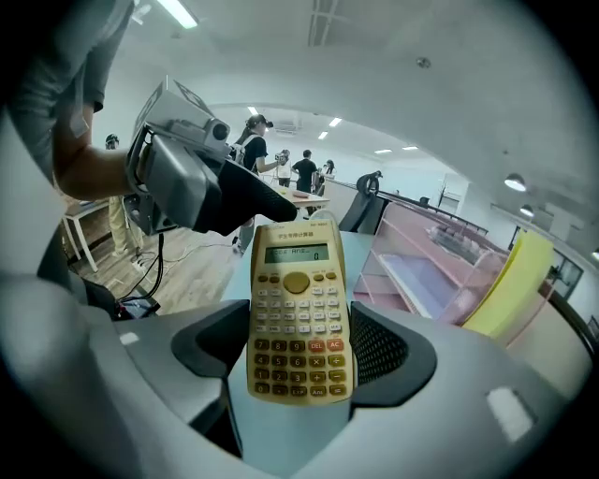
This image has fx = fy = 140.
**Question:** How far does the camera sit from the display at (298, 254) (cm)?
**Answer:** 10.9

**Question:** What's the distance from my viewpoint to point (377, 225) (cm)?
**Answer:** 93.0

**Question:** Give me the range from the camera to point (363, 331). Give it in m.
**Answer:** 0.069

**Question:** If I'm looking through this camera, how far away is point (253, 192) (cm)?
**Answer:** 13.8

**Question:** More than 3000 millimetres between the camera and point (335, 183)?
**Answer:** no

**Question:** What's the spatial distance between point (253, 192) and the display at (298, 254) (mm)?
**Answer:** 80

